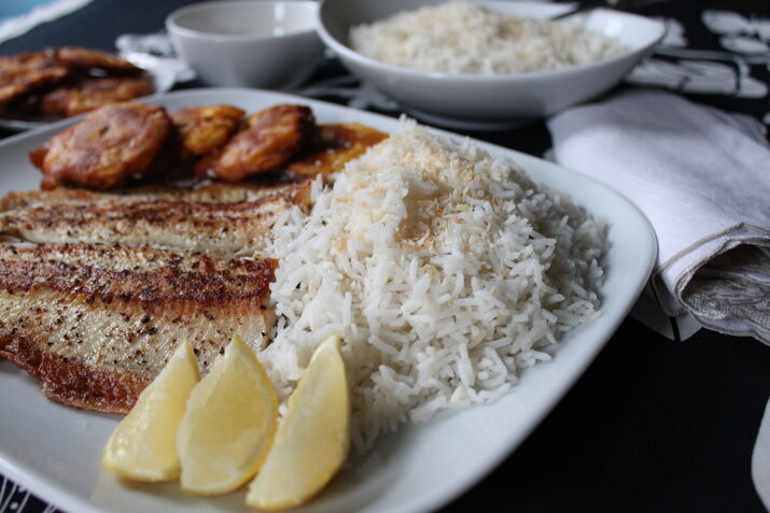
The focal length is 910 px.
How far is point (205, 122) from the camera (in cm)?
48.6
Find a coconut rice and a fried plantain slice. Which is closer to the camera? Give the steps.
Coconut rice: pixel (431, 279), depth ≈ 33.8 cm
Fried plantain slice: pixel (105, 147), depth ≈ 46.0 cm
Depths: 33.8 < 46.0
Closer: coconut rice
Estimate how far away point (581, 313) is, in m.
0.345
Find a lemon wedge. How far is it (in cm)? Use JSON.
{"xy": [308, 436], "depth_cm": 28.4}
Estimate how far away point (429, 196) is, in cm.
36.5
